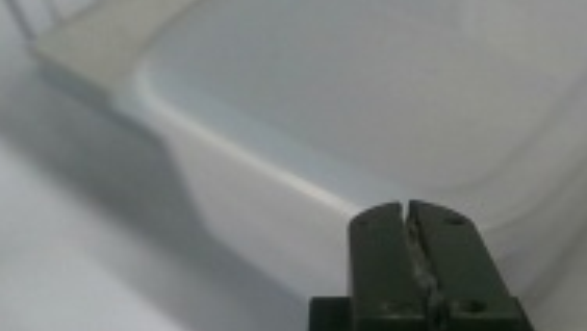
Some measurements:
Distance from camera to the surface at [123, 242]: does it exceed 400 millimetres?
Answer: No
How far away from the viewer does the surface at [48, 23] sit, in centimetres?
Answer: Somewhere near 37.6 centimetres.
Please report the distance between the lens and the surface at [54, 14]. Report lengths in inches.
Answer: About 14.9 inches from the camera.
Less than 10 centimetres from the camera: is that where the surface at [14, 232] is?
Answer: No
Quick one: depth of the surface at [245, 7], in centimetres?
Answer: The depth is 19.2 centimetres.
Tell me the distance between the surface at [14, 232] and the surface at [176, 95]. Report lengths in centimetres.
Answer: About 13.4 centimetres.
